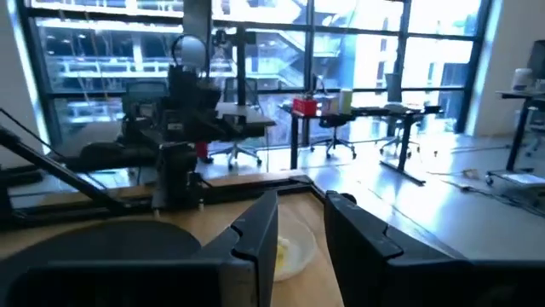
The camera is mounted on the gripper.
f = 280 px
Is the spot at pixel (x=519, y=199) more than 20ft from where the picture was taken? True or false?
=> False.
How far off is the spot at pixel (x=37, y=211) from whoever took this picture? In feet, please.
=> 2.1
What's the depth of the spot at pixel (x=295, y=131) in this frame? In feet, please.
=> 8.6
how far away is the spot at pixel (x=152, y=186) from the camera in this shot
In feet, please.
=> 2.6
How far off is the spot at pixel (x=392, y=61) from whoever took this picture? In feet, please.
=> 12.6
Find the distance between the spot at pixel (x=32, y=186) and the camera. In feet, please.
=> 8.6
